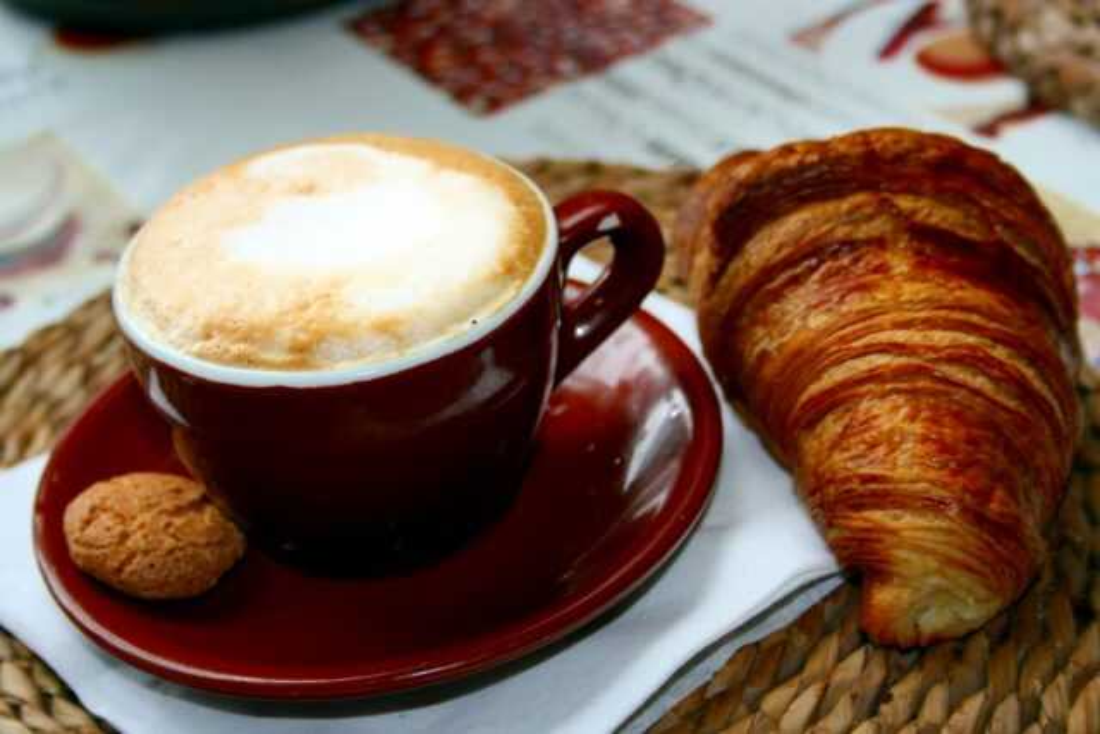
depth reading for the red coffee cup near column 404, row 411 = 37.0cm
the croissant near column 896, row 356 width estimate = 7.6cm
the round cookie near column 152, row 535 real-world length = 3.8cm
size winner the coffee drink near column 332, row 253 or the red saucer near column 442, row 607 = the red saucer
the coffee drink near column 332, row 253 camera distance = 38.3cm
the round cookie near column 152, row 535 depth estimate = 39.3cm
